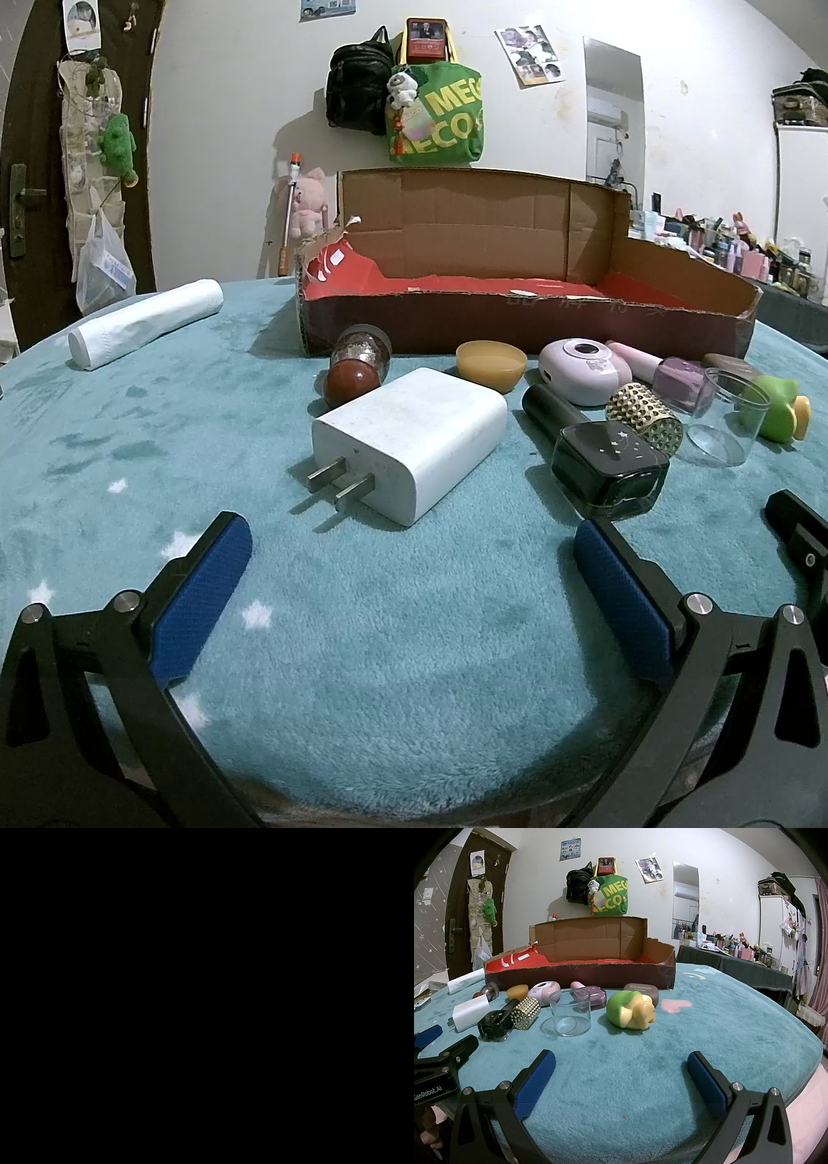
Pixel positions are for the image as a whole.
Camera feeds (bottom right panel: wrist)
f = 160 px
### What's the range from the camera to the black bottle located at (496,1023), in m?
0.113m

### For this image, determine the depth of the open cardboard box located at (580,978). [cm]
23.8cm

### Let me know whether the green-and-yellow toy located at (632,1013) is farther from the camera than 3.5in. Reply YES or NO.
YES

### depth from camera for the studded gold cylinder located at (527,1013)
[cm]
13.6cm

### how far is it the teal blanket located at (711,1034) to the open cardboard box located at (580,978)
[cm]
19.6cm

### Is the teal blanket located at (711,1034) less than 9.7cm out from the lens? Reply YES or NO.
NO

